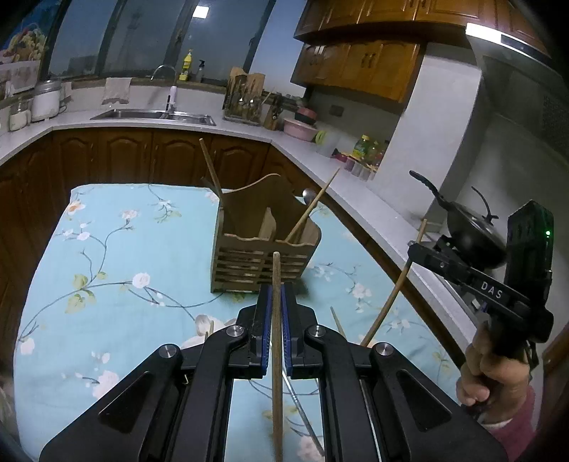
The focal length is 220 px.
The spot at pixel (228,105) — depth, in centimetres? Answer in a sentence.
The camera is separated from the spot at pixel (228,105) by 135.0 cm.
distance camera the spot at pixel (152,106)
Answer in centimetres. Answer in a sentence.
The spot at pixel (152,106) has a depth from the camera of 127.1 cm.
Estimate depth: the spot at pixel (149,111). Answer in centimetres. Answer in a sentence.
The distance between the lens and the spot at pixel (149,111) is 122.0 cm.
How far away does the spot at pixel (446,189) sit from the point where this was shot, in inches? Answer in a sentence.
Looking through the camera, the spot at pixel (446,189) is about 26.8 in away.
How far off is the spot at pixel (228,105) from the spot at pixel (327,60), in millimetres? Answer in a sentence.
Between the spot at pixel (327,60) and the spot at pixel (228,105), the distance is 785 mm.
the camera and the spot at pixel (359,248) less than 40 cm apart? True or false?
False.
